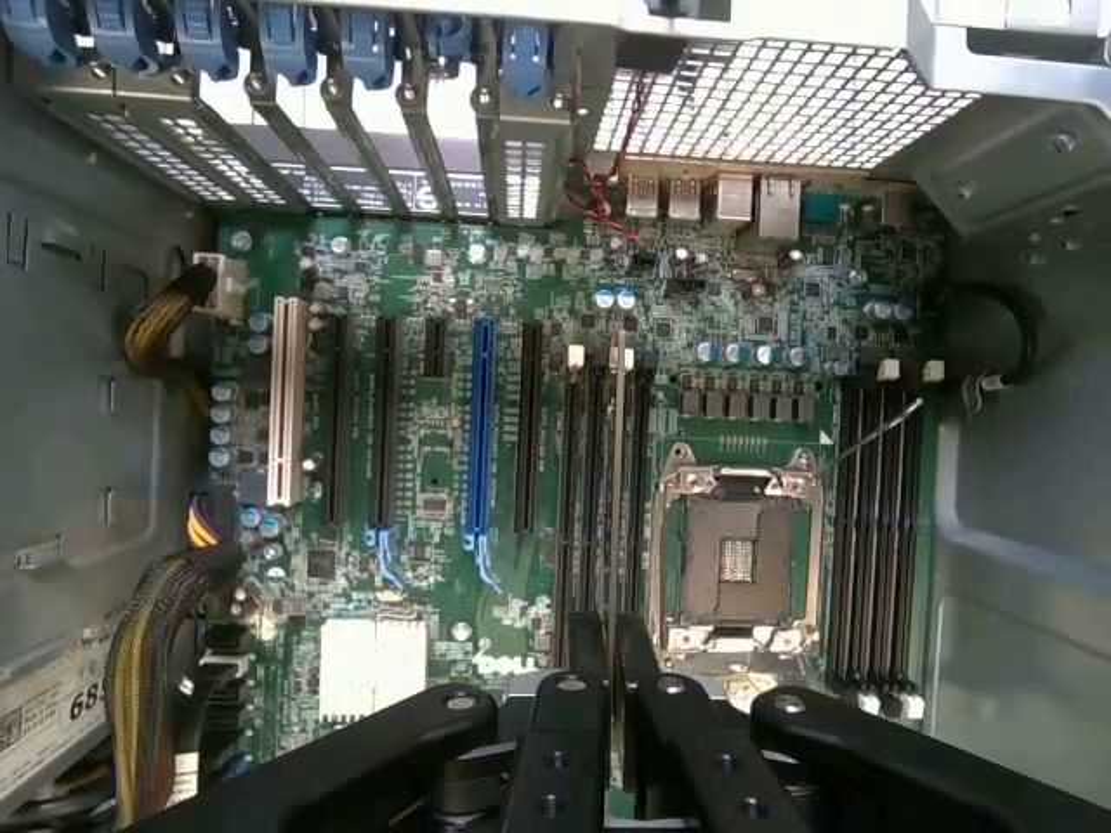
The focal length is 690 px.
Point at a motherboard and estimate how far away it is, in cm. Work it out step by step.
Position in the image: (488, 432)
Opposite edges: (215, 489), (834, 463)
Apparent span = √((834 − 215)² + (489 − 463)²) = 620 px
Actual span ≈ 26.9 cm
Depth = focal length × actual span ÷ apparent span = 690 × 26.9 ÷ 620 = 29.9 cm
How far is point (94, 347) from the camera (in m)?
0.220
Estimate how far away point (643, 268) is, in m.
0.298
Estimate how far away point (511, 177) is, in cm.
23.4
